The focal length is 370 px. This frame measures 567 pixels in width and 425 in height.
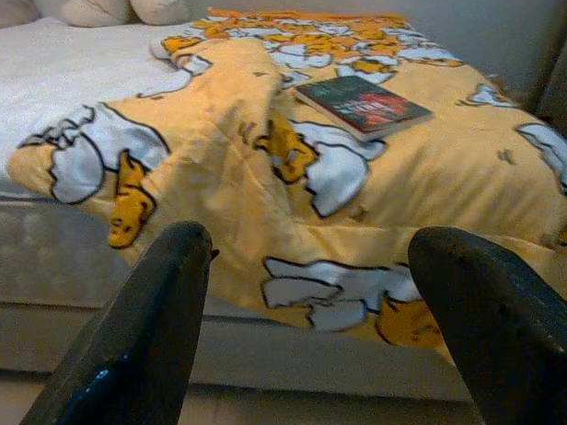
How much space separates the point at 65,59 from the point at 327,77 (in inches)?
28.55

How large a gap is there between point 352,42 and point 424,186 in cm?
70.5

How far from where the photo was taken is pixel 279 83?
0.531 metres

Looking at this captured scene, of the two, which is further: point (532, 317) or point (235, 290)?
point (235, 290)

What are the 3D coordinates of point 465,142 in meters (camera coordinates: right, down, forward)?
(0.250, -0.097, 0.512)

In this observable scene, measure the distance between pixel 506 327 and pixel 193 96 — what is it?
2.042 feet

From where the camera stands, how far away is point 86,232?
0.568 m

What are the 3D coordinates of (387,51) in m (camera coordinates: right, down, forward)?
(0.257, -0.400, 0.923)

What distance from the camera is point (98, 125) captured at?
0.551 metres

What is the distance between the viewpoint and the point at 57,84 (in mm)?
789

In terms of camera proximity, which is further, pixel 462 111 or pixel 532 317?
pixel 462 111

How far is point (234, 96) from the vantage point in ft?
1.673

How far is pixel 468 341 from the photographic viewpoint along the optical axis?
3.11 inches

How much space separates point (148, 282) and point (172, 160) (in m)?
0.442

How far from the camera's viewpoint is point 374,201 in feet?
1.597

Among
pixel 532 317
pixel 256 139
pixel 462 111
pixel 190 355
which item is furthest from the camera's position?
pixel 462 111

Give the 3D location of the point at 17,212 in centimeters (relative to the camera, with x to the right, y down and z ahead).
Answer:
(-39.8, -0.1, 56.3)

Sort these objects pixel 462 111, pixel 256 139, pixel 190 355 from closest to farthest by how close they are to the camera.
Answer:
1. pixel 190 355
2. pixel 256 139
3. pixel 462 111

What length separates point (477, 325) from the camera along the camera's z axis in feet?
0.245

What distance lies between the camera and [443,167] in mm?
493

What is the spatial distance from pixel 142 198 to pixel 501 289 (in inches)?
18.35

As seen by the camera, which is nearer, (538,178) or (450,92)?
(538,178)

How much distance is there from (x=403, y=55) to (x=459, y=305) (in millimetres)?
938
